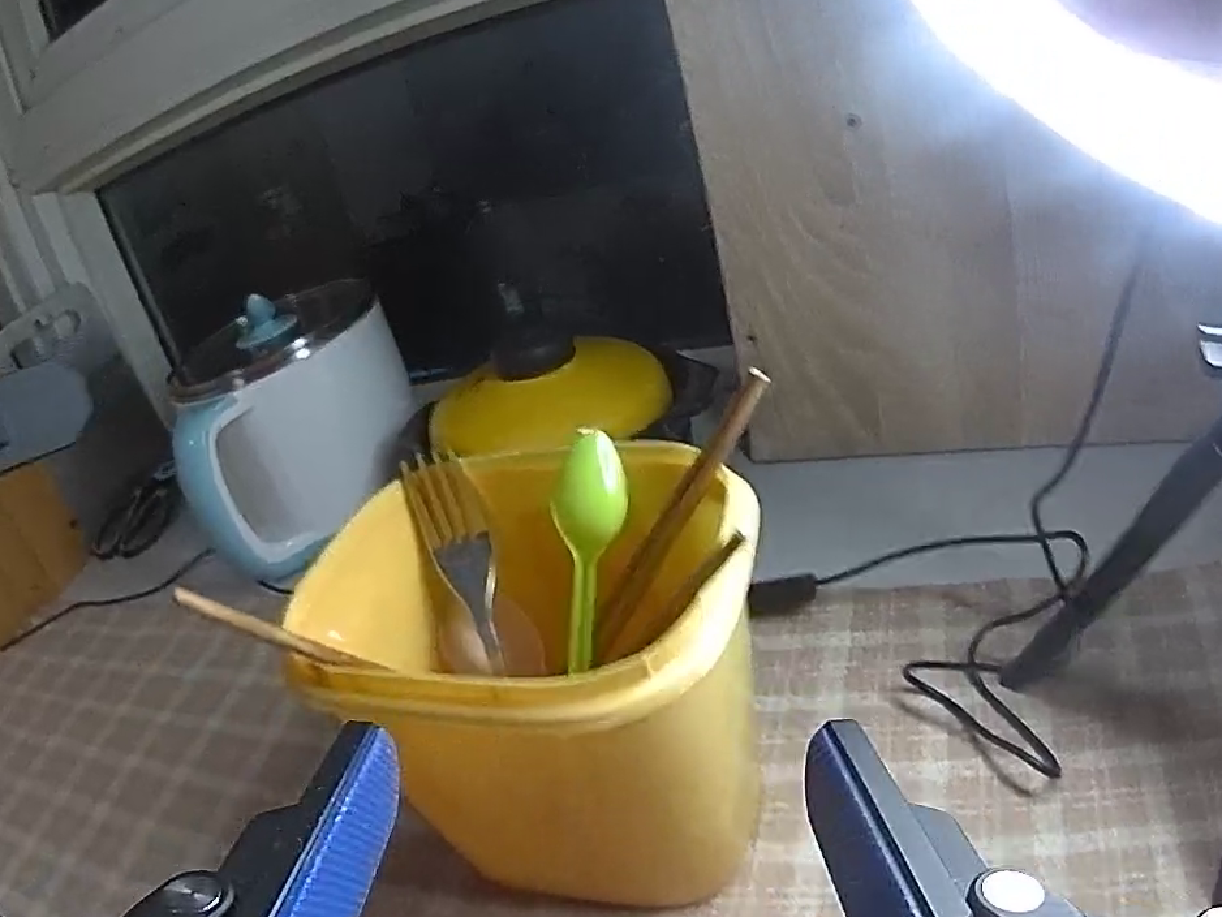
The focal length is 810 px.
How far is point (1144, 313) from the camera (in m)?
0.376
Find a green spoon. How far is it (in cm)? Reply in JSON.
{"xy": [592, 503], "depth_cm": 26.0}
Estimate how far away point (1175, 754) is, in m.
0.254
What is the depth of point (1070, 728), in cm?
28.4
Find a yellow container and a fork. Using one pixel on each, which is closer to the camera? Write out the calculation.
Yellow container: pixel (614, 779), depth ≈ 21.4 cm
Fork: pixel (447, 509), depth ≈ 29.7 cm
Depths: 21.4 < 29.7
Closer: yellow container
